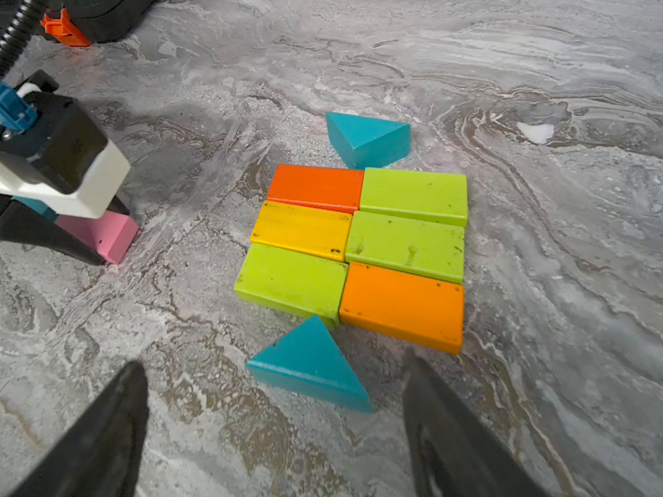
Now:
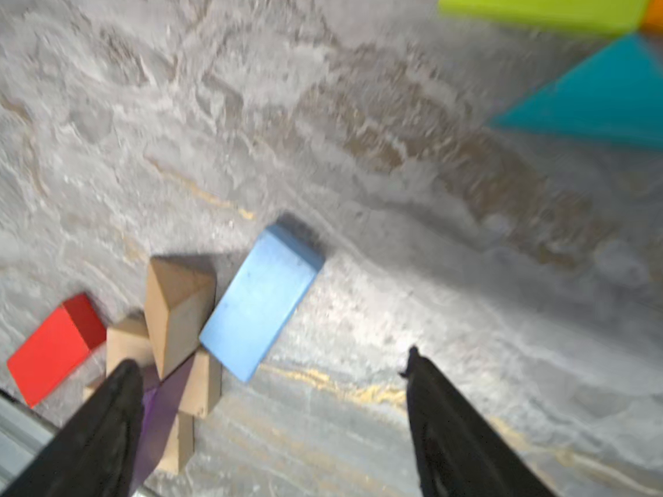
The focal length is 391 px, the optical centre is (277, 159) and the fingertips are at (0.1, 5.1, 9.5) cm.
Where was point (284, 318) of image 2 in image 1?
out of view
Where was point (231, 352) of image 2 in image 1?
out of view
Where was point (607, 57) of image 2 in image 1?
[304, 326]
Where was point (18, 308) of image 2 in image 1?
out of view
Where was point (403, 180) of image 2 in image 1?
[199, 429]
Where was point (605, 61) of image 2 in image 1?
[303, 328]
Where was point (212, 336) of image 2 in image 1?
out of view
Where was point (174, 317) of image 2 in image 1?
out of view
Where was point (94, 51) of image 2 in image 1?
[2, 300]
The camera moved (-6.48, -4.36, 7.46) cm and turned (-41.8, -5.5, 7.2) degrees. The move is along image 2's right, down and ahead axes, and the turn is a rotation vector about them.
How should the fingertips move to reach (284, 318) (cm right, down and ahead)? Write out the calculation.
In image 1: out of view, so can't triangulate
Depth ≈ 16.9 cm
Right of the camera ≈ 0.3 cm
Down from the camera ≈ 6.4 cm
Offset = (right, down, depth) − fingertips = (0.3, 6.4, 16.9) − (0.1, 5.1, 9.5) = (0.2, 1.3, 7.4) cm
Between the fingers? no
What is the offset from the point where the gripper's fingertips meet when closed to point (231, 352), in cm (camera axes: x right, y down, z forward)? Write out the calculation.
In image 1: out of view, so can't triangulate
Depth ≈ 17.6 cm
Right of the camera ≈ -2.0 cm
Down from the camera ≈ 8.1 cm
Offset = (right, down, depth) − fingertips = (-2.0, 8.1, 17.6) − (0.1, 5.1, 9.5) = (-2.1, 3.0, 8.1) cm
Between the fingers? no
